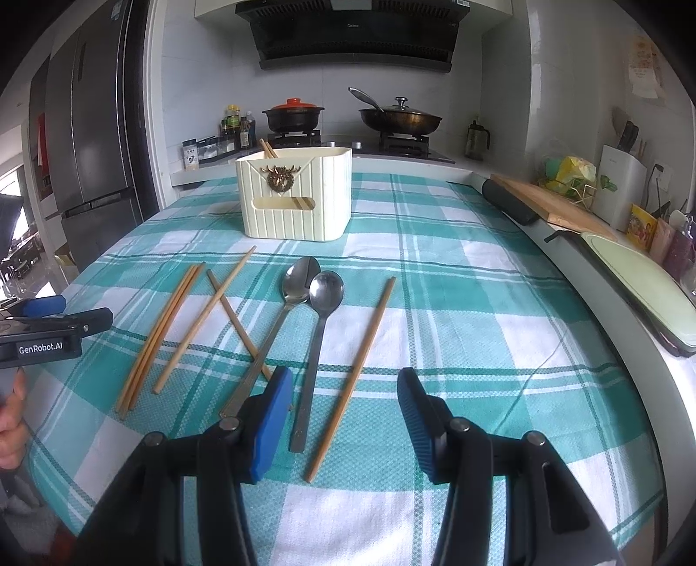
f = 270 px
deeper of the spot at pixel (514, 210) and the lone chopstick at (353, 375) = spot at pixel (514, 210)
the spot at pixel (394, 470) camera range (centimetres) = 14.2
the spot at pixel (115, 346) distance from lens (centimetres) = 21.1
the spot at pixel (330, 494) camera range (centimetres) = 13.0
